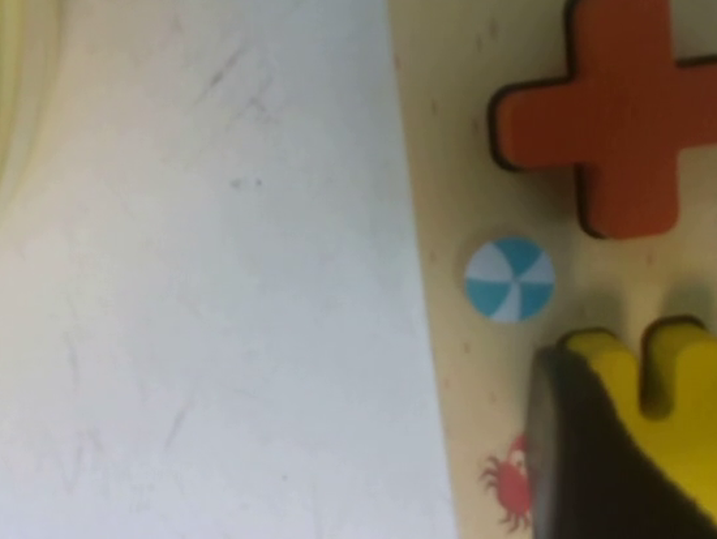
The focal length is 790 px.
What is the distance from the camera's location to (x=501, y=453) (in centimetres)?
12.6

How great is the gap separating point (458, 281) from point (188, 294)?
4.2cm

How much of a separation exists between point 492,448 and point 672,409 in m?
0.028

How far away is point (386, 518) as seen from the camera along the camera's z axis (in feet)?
0.436

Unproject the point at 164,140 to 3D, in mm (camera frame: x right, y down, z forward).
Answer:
(-29, -19, 118)

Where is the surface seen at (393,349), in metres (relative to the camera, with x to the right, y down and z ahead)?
(0.006, 0.013, 0.127)

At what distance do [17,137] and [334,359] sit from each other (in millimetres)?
58

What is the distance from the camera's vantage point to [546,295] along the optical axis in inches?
4.68

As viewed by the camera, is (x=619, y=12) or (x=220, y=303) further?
(x=220, y=303)

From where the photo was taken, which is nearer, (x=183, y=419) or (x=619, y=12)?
(x=619, y=12)

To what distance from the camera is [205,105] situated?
117 mm

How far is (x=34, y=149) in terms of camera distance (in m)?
0.118

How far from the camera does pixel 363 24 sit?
4.53 inches

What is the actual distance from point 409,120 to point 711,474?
69 millimetres

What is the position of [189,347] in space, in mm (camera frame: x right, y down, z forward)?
(-27, 12, 126)

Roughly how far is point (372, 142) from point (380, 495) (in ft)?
0.191

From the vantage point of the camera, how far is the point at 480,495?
128mm

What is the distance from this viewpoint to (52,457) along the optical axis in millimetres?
129

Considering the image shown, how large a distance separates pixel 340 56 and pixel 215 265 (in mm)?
37

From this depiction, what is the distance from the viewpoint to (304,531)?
133mm
